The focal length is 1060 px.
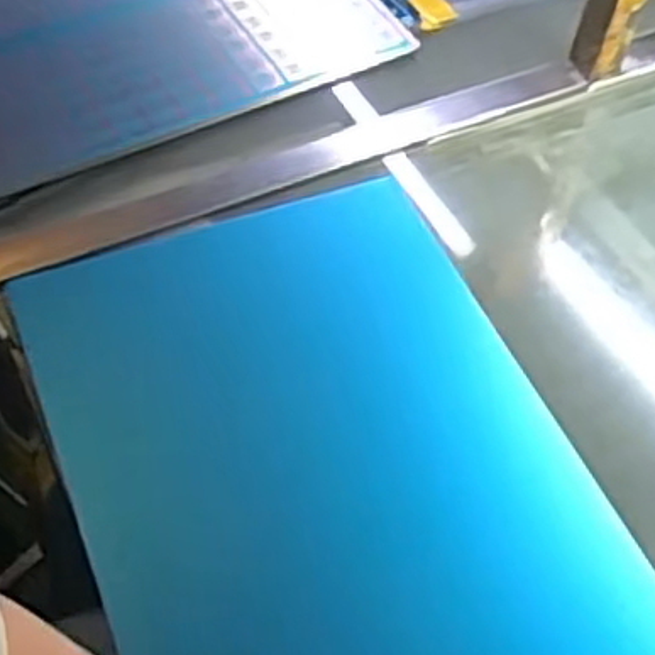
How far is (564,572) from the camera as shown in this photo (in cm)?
59.2

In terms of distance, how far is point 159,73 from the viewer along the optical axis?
748 mm

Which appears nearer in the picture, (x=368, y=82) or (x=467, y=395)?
(x=467, y=395)

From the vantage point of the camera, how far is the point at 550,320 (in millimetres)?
679

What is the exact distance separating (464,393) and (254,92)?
27.2 cm

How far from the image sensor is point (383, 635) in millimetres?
599

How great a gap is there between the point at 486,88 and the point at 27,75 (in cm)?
33.8

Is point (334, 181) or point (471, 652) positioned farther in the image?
point (334, 181)

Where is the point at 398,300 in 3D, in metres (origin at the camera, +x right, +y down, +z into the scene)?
(0.043, -0.017, 0.656)

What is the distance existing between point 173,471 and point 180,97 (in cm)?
27.2

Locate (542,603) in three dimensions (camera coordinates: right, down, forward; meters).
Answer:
(0.115, 0.147, 0.589)

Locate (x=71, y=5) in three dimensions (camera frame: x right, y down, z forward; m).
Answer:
(-0.192, -0.242, 0.770)

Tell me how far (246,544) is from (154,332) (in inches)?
5.42

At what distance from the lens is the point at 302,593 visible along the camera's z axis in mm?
613

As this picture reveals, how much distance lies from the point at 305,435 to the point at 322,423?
0.041 ft

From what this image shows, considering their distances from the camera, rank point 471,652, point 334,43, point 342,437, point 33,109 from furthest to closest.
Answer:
1. point 334,43
2. point 33,109
3. point 342,437
4. point 471,652

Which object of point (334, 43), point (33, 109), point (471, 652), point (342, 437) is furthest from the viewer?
point (334, 43)

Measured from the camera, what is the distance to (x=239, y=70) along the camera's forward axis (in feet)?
2.50

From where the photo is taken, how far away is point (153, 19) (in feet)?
2.57

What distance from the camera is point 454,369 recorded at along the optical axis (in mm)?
643

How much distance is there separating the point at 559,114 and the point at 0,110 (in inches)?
15.82

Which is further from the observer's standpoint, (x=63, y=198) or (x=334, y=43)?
(x=334, y=43)

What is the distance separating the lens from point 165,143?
0.72m
